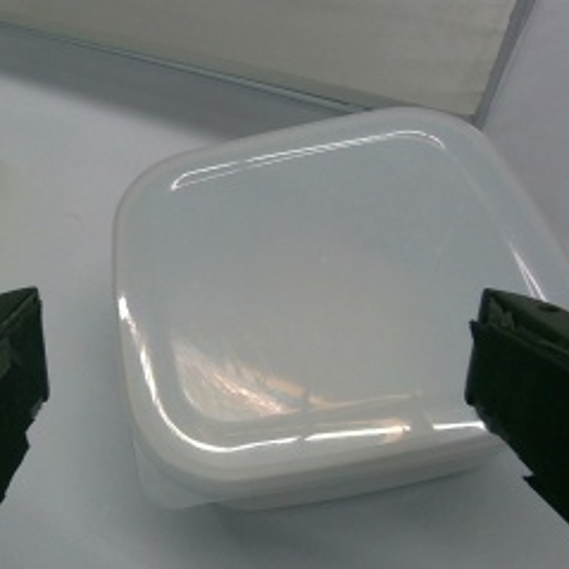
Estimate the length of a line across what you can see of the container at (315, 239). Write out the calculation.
True span ≈ 12.8 cm
Edge pixels: (122, 351), (568, 261)
Span in pixels = √((568 − 122)² + (351 − 261)²) = 455 px
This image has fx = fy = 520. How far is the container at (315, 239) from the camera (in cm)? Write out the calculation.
Distance from the camera = focal length × true span ÷ span in pixels = 520 × 12.8 ÷ 455 = 14.6 cm
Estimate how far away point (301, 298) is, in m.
0.147
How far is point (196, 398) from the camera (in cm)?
13.5
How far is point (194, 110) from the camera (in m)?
0.299
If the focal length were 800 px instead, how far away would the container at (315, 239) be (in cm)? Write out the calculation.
Distance from the camera = focal length × true span ÷ span in pixels = 800 × 12.8 ÷ 455 = 22.5 cm
